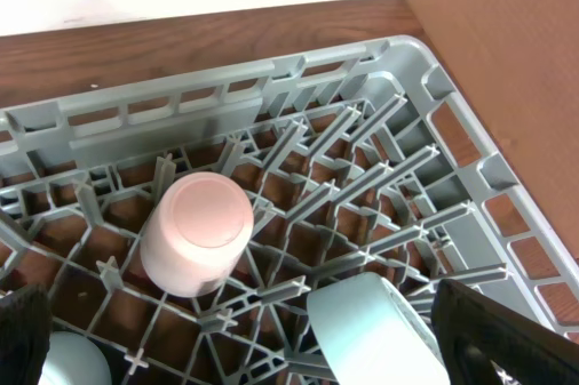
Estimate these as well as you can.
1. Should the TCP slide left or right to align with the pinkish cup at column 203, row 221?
Left.
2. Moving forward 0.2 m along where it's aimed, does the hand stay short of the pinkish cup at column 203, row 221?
No.
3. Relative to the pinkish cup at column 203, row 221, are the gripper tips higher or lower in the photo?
Lower.
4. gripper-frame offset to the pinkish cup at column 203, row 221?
0.024 m left, 0.042 m down, 0.115 m forward.
